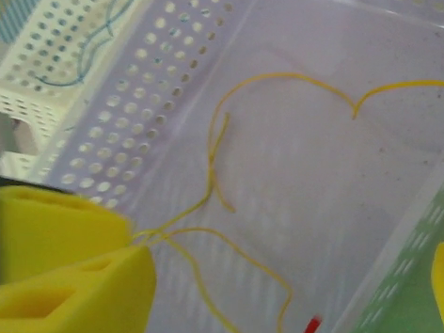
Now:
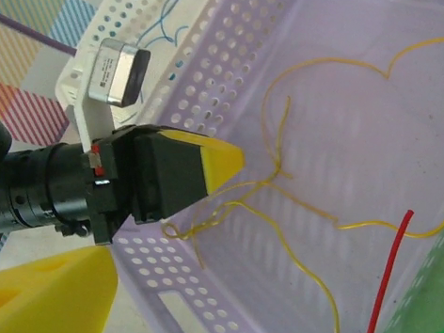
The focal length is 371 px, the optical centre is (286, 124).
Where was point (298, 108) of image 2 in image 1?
[239, 127]
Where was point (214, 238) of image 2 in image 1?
hidden
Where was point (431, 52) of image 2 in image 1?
[388, 70]
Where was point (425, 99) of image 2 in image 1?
[377, 126]
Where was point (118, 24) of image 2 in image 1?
[62, 20]
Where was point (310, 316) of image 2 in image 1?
out of view
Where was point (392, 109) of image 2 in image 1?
[340, 136]
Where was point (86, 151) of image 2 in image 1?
moved
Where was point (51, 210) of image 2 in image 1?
moved
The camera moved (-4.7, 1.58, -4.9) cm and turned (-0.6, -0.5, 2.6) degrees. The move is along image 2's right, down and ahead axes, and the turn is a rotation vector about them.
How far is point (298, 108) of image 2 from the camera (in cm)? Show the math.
Match in image 1: (239, 127)
Lens distortion: small
Without the rotation = (239, 127) rotated by (0.6, 0.5, -2.6) degrees = (242, 125)
Shift in x = 242 - 298 = -56 px
Pixels from centre = 242 - 286 = -44 px
Depth = (focal length * move right - pixels from centre * move ahead) / shift = (371 * (-4.7) - (-44) * (-4.9)) / (-56) = (-1743.7 - 215.6) / (-56) = -1959.3 / (-56) = 35.0 cm
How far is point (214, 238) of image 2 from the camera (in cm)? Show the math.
Match in image 1: hidden, so can't triangulate
Depth ~ 36.2 cm
